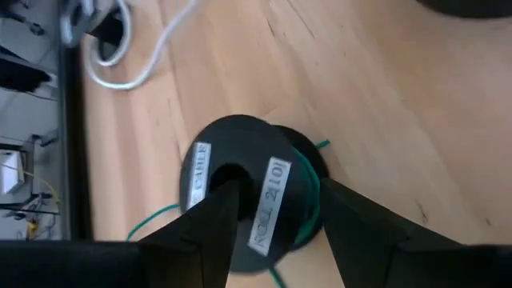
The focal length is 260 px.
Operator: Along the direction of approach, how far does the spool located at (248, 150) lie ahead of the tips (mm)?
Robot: 6 mm.
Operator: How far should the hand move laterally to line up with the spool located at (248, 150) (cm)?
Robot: 1.4 cm left.
